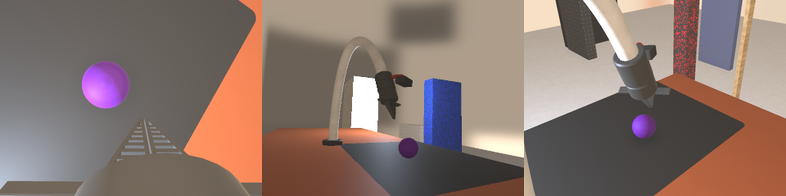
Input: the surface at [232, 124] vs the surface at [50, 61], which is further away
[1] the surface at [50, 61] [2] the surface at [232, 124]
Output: 2
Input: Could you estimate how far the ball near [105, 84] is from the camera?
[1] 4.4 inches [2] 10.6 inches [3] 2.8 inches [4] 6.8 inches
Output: 4
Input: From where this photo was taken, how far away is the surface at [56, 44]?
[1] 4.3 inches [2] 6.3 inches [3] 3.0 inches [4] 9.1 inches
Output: 4
